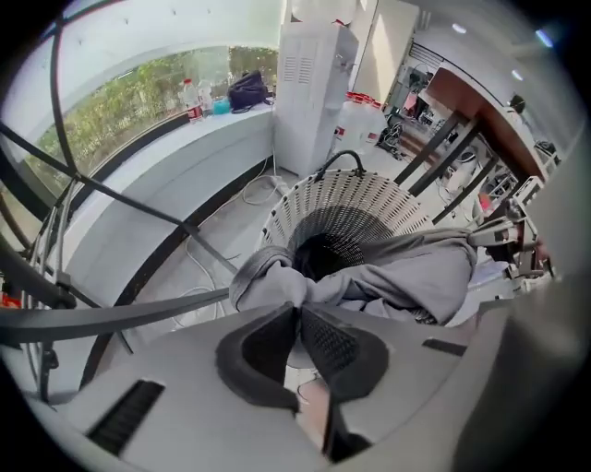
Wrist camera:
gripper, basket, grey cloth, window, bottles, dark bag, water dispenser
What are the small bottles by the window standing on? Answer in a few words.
A white window ledge

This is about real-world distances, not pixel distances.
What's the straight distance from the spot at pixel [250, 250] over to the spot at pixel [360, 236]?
Just about 479 mm.

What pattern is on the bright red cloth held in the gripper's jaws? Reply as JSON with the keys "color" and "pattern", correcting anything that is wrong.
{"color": "grey, not bright red", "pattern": "none, it looks plain"}

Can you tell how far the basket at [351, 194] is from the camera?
Depth: 391 mm.

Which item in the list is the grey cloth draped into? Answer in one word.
Basket

